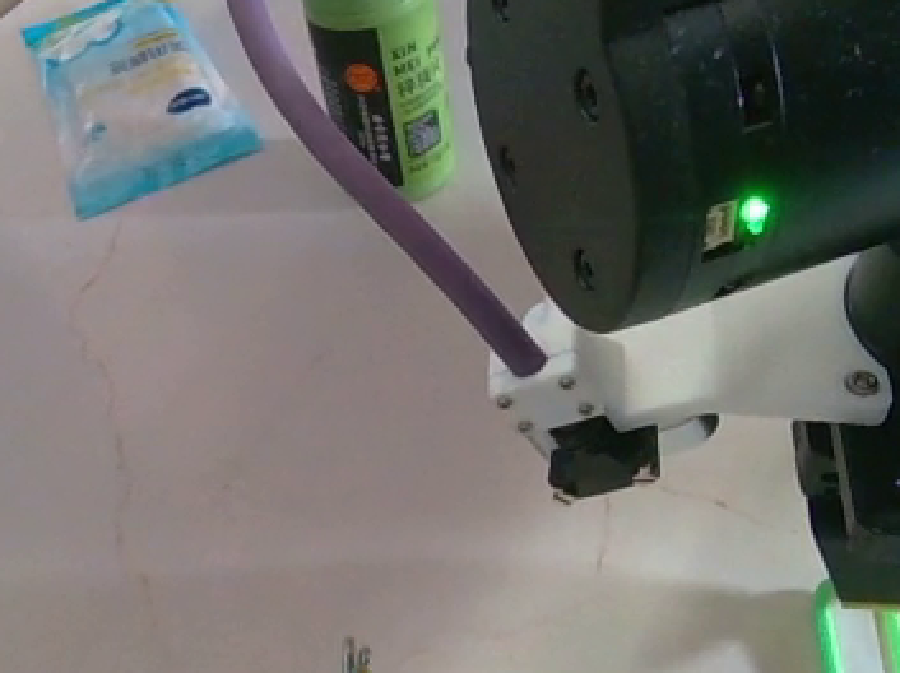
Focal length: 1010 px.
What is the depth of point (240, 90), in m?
0.510
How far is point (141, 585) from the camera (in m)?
0.337
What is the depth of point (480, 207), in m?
0.419
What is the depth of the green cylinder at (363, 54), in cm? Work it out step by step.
True size ~ 4.7 cm
Edges: (318, 62), (439, 41)
Size in the image = sqrt((439 - 318)**2 + (62 - 41)**2) = 123 px
Depth = focal length * true size / size in the image = 1010 * 4.7 / 123 = 38.6 cm
